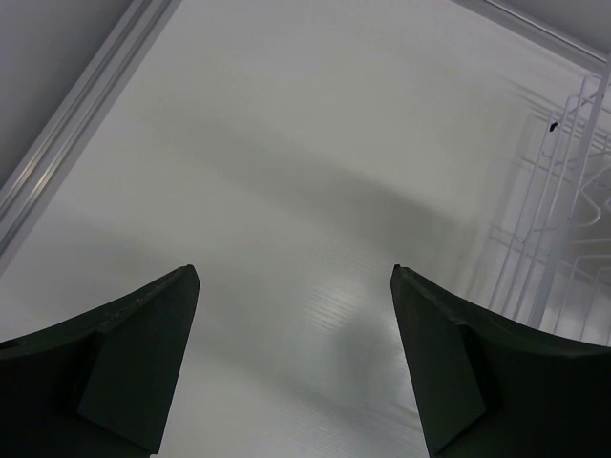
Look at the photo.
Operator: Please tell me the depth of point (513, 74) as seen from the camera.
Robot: 463mm
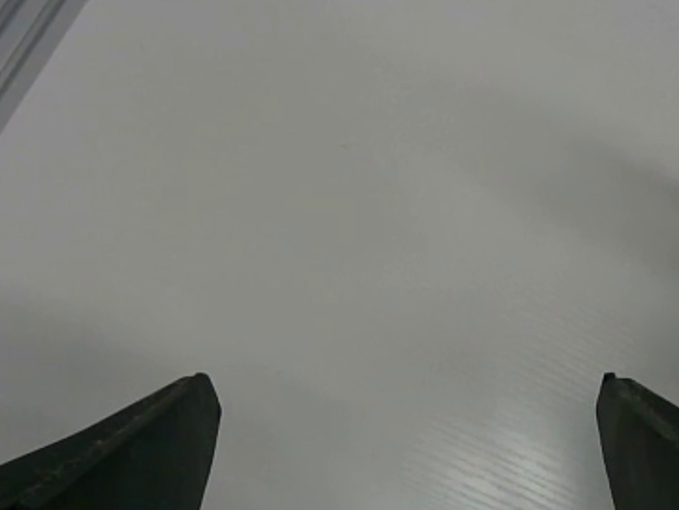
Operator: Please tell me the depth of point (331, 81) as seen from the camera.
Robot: 415mm
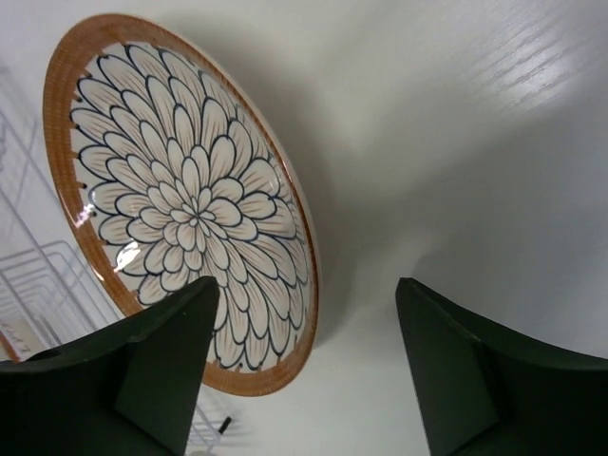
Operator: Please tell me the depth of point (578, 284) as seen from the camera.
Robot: 124mm
